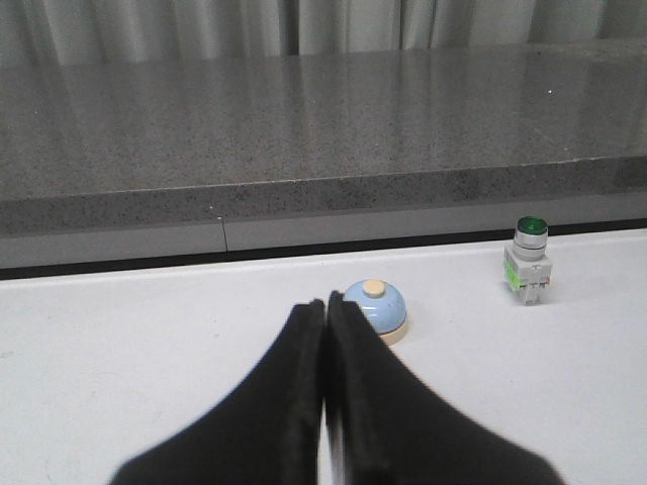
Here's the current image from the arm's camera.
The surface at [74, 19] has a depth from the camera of 102 cm.
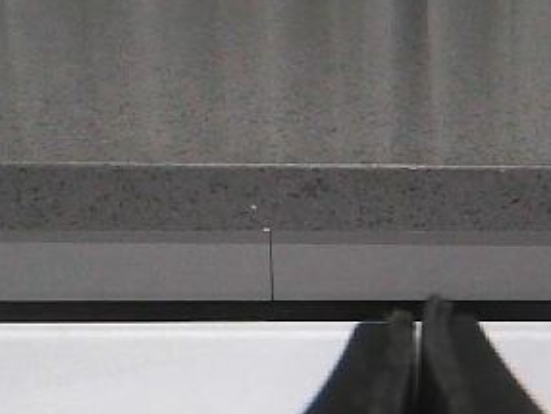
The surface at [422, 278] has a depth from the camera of 54 cm.
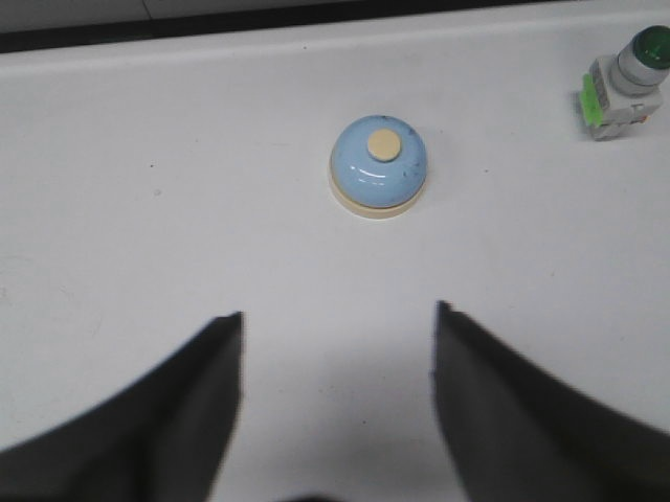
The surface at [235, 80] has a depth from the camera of 36 cm.
